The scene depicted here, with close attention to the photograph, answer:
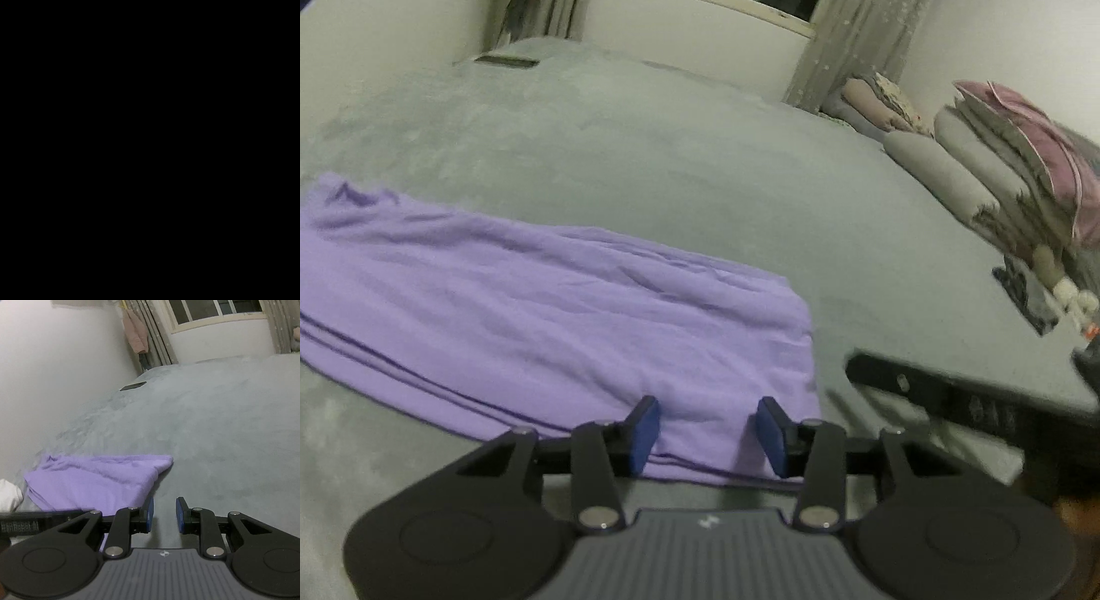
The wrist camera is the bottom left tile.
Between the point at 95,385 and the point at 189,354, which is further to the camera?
the point at 189,354

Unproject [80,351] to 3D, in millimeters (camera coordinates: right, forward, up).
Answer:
(-755, 1502, 1058)

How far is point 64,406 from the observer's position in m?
1.37

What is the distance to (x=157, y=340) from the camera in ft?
6.67

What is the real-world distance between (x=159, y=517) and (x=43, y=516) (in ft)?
0.49

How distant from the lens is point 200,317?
1851 millimetres

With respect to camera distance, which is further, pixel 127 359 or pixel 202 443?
pixel 127 359

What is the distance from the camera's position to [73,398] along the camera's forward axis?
1.46 metres

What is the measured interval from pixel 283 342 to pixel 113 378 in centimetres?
225.5

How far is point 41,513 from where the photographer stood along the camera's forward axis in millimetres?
178

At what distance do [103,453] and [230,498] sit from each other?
0.913 feet

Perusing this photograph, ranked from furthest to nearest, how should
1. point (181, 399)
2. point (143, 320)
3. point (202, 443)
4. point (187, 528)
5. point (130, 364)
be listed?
point (130, 364) > point (143, 320) > point (181, 399) > point (202, 443) > point (187, 528)

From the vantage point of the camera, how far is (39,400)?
44.96 inches

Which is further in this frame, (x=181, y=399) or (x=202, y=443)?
(x=181, y=399)

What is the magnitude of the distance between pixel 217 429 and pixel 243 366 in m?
0.63

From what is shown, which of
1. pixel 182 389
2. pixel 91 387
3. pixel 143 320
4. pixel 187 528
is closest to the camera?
pixel 187 528

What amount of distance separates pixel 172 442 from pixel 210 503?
0.492 ft

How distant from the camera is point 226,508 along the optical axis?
0.15m

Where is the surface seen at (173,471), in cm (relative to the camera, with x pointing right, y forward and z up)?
(3.2, 23.3, -2.9)

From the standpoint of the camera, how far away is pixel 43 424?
117.4cm

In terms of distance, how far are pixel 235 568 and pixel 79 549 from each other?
0.05 m

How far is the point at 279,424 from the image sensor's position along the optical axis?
0.745 ft

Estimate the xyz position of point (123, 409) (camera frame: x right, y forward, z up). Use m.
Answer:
(-0.101, 0.628, 0.155)
